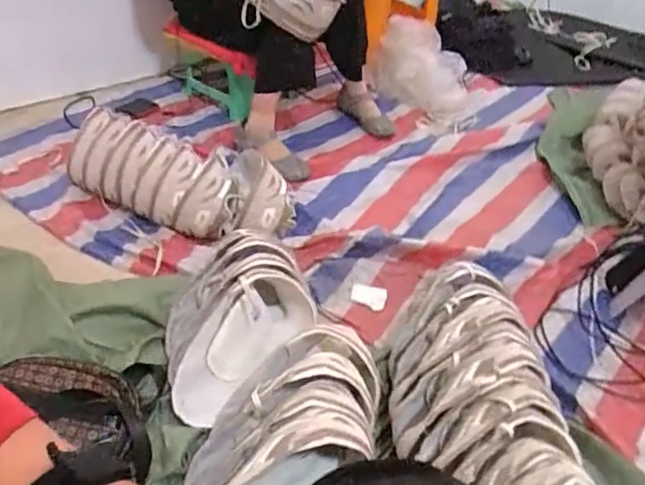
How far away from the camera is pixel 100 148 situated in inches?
46.00

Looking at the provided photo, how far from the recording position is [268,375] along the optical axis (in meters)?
0.77

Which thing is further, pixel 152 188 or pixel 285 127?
pixel 285 127

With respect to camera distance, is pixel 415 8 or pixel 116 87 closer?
pixel 116 87

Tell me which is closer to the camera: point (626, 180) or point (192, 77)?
point (626, 180)

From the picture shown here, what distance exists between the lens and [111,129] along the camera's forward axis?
1.14 m

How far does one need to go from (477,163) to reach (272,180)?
62.9cm

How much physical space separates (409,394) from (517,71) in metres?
1.80

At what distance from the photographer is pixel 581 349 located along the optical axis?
993mm

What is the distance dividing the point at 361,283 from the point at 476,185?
0.49 m

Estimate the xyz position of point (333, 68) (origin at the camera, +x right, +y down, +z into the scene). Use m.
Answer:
(0.036, -0.573, 1.755)

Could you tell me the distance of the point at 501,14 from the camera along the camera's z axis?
2.19 metres

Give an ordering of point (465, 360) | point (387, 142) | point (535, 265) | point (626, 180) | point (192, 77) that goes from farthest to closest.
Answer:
1. point (192, 77)
2. point (387, 142)
3. point (626, 180)
4. point (535, 265)
5. point (465, 360)

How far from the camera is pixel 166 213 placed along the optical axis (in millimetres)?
1133

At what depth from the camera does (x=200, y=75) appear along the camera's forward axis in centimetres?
163.7

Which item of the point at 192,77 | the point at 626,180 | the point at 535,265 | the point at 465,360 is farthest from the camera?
the point at 192,77

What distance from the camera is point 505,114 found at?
66.24 inches

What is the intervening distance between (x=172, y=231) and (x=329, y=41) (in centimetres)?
84.4

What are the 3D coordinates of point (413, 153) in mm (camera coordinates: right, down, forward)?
(246, -239, 1436)

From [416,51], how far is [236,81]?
0.57 m

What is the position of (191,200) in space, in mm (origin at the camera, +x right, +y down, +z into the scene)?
(-259, -83, 1049)

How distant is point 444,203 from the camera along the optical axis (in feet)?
4.20

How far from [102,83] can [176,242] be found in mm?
882
